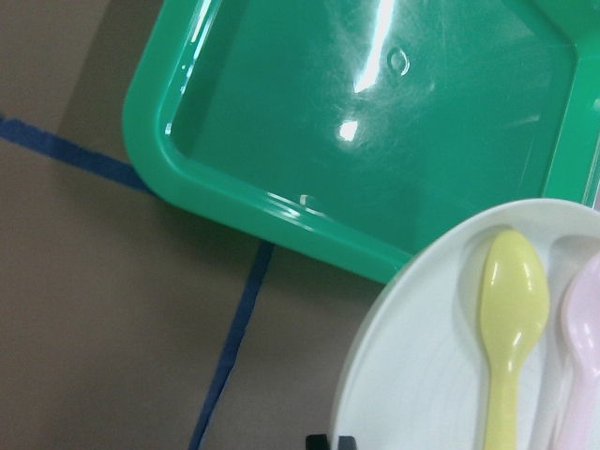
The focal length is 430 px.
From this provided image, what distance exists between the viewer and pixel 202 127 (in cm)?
22.1

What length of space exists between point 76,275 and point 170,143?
7.5 cm

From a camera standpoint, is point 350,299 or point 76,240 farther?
point 350,299

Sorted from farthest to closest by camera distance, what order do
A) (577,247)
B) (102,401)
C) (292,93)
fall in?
1. (292,93)
2. (102,401)
3. (577,247)

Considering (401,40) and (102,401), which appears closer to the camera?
(102,401)

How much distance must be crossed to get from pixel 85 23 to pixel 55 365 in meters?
0.16

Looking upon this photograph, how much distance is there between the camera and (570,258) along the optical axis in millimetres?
186

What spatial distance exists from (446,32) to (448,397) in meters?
0.23

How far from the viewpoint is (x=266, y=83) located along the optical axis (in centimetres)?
23.6

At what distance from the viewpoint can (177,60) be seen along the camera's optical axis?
19.4 centimetres

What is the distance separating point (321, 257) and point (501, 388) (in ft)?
0.33

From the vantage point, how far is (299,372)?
0.867ft

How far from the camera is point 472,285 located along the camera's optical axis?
0.18 metres

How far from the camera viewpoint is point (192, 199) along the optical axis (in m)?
0.20

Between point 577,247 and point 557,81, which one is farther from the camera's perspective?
point 557,81

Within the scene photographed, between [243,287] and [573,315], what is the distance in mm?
159

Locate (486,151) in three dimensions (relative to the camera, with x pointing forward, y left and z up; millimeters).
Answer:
(317, -135, 55)

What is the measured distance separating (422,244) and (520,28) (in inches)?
7.20

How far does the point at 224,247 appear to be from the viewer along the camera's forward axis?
9.24 inches

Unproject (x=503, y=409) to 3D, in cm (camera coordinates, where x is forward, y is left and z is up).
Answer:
(17.9, -8.4, -7.5)

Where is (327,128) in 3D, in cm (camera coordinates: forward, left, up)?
(25.5, -1.6, 5.7)

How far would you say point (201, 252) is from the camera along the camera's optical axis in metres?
0.23

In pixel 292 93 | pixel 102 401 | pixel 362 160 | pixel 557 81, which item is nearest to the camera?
pixel 102 401
